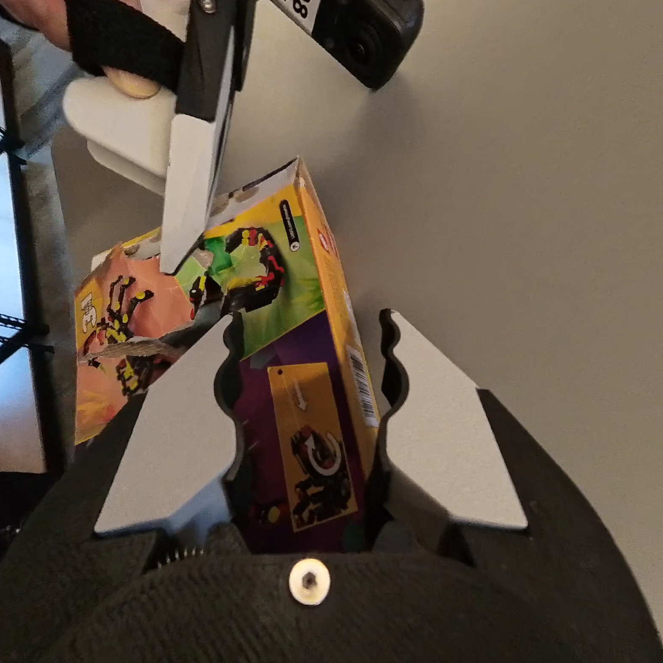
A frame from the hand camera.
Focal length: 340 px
Estimate how far from the lens pixel (x=351, y=489) is. (in centimeters) Round it. Digits only.
12
Give me the depth of pixel (x=172, y=65). (in centimeters) Round it. Digits only.
14
Tell me the distance from the viewpoint to pixel (x=285, y=94). (in centimeters) Round it. Digits only.
24
Distance of pixel (x=457, y=331) from the lens? (in centimeters) Round it. Digits only.
16
Is pixel (x=417, y=397) nearer than 20 cm to the camera or not? Return a boolean.
True
How much distance separates the camera from pixel (x=38, y=125)? (in centimeters) Round it. Digits only.
197
For the log: distance between pixel (x=172, y=65) and pixel (x=285, y=94)? (in centimeters) Round it. Digits only.
12
